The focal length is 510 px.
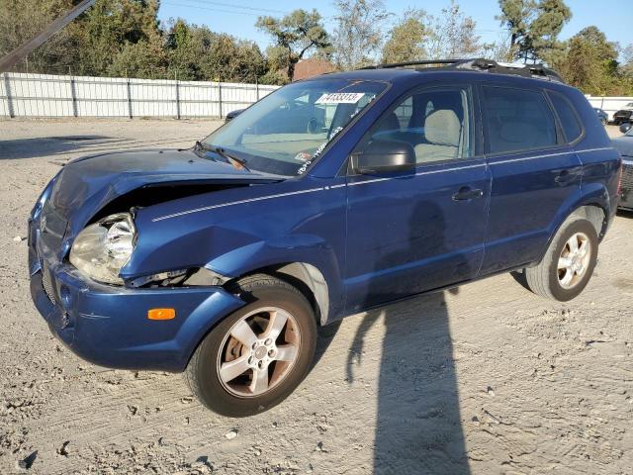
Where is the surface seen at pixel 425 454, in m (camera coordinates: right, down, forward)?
(0.56, 1.11, 2.60)

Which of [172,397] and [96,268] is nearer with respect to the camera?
[96,268]

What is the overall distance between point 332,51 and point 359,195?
2567 cm

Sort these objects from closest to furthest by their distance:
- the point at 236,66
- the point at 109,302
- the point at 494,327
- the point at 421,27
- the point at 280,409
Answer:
1. the point at 109,302
2. the point at 280,409
3. the point at 494,327
4. the point at 421,27
5. the point at 236,66

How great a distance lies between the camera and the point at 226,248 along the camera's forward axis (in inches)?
100

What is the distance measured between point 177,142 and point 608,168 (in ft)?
48.1

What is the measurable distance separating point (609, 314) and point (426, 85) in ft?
8.63

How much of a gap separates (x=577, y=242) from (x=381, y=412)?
2.74m

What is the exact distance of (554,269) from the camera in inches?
174

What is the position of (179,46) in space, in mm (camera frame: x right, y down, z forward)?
(-10257, -14331, 37938)

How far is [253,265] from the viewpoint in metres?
2.63

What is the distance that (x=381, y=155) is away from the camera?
2.91m

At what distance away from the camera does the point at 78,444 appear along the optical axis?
2586 millimetres

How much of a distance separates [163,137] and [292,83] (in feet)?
50.9

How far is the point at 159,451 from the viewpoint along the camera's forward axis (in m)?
2.57

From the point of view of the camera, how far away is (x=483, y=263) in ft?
12.6

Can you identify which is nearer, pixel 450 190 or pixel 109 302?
pixel 109 302

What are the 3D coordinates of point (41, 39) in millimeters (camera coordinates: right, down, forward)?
(-2856, -2056, 5254)

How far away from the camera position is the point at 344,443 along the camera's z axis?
266 centimetres

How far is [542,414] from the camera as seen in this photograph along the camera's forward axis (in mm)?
2951

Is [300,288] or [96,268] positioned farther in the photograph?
[300,288]

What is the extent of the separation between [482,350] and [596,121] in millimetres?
2537

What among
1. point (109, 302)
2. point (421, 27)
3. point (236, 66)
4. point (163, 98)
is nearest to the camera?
point (109, 302)
